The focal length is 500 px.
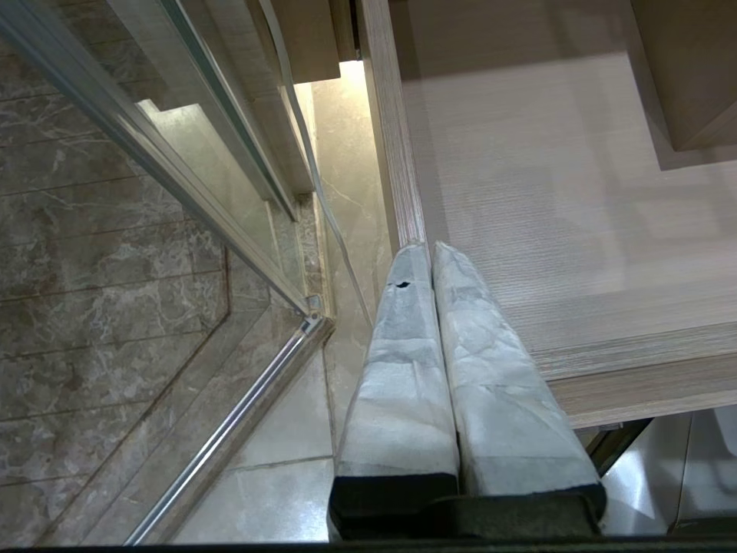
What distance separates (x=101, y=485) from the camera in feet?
2.043

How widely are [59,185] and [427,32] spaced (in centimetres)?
57.7

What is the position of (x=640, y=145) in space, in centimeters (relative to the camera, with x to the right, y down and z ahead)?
(24.6, -11.8, 44.5)

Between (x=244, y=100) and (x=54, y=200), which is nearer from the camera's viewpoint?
(x=244, y=100)

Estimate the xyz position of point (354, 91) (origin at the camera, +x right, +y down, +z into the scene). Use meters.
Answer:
(-0.022, -0.282, 0.769)

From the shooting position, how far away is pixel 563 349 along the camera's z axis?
15.88 inches

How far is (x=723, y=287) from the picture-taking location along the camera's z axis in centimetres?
41.3

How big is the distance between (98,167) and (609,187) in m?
0.685

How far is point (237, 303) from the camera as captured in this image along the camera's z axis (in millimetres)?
680

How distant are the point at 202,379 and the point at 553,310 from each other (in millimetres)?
446

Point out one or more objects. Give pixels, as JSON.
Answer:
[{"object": "thin white cord", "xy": [322, 200]}]

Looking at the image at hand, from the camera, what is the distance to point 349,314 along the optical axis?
0.682 metres

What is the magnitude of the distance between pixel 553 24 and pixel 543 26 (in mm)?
11

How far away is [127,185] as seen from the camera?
73.3cm

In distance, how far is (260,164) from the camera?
0.519 metres

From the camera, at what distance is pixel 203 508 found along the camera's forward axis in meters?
0.626

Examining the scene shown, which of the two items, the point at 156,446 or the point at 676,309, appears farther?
the point at 156,446
